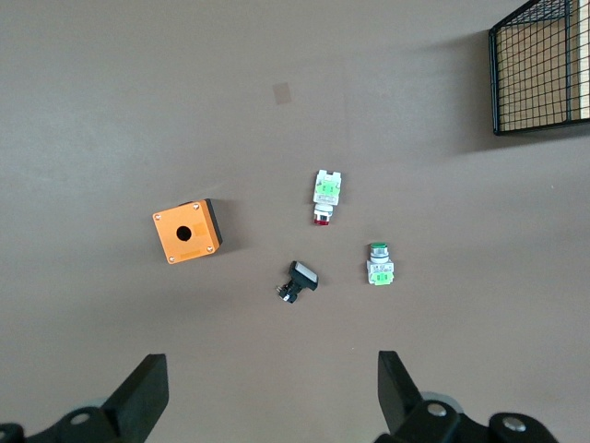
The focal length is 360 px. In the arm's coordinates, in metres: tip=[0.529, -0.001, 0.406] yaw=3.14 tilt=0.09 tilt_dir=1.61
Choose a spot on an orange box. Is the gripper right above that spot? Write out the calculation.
Orange box: at (187, 226)
Spot straight below the gripper: (290, 218)
Gap right in the picture ≈ -0.145 m
Gap up in the picture ≈ 0.002 m
Picture right, in the arm's axes = (cos(yaw), sin(yaw)) = (cos(3.14), sin(3.14)) = (-1.000, 0.002)
Picture up, in the arm's axes = (-sin(yaw), cos(yaw)) = (-0.002, -1.000)
Move = gap right * picture right + gap up * picture up = -0.145 * (-1.000, 0.002) + 0.002 * (-0.002, -1.000) = (0.145, -0.002) m
Goal = tip + move = (0.529, -0.001) + (0.145, -0.002) = (0.674, -0.003) m
Distance to move = sqrt(0.145^2 + (-0.002)^2) = 0.145 m
Lined up (within 0.02 m)? 0.145 >= 0.02, so no
